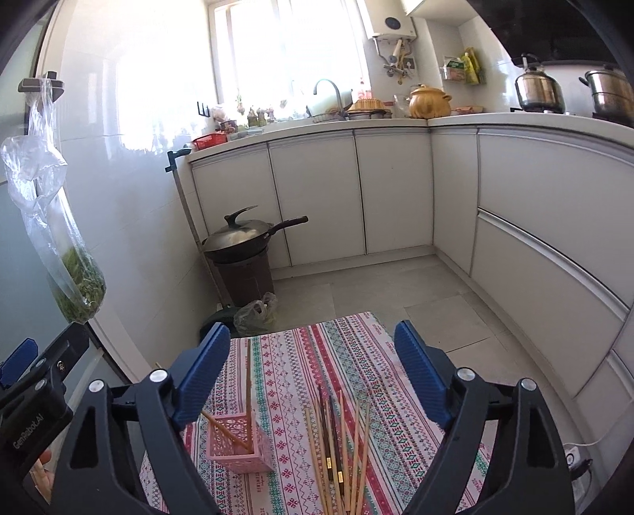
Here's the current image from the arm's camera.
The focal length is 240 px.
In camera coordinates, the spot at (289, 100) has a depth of 1.42 m.
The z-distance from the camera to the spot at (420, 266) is 1.27 m.
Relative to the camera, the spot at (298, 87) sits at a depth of 1.42 m.
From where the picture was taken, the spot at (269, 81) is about 1.40 m away.
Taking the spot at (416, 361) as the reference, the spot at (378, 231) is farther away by 1.16 m.
